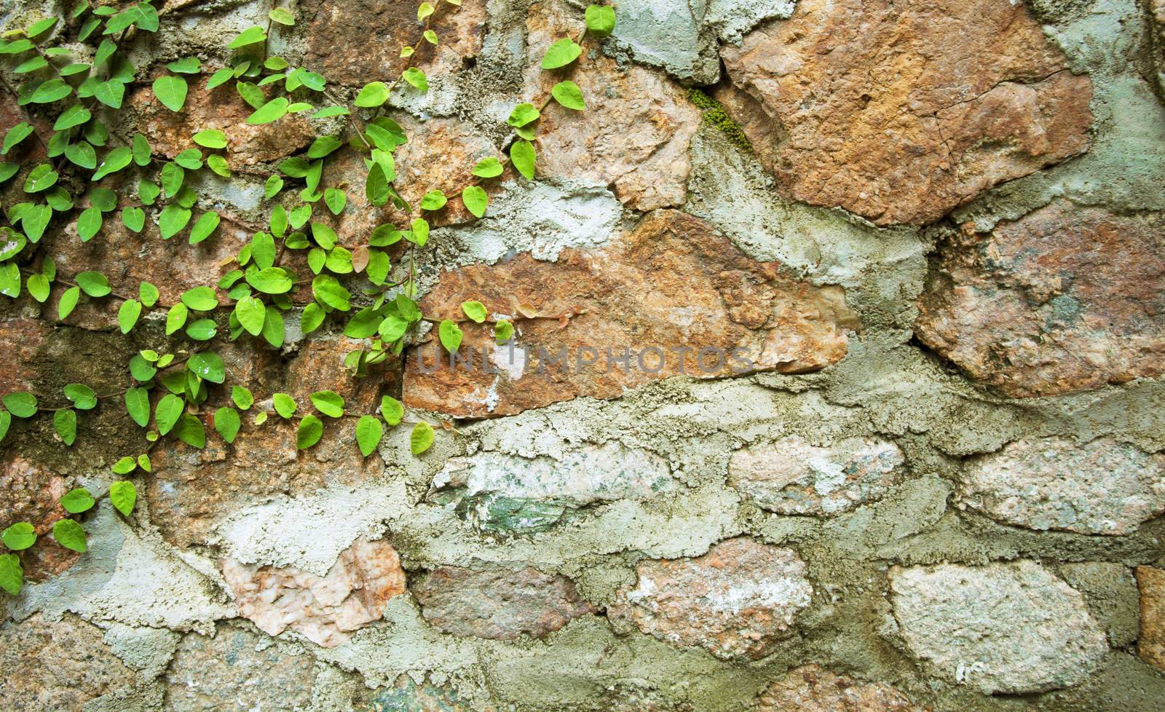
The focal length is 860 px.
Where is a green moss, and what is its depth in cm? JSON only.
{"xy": [719, 119], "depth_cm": 68.5}
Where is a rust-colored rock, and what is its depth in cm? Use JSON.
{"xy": [628, 312], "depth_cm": 68.7}
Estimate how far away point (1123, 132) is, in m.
0.631
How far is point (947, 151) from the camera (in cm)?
64.6
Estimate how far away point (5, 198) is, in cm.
69.1
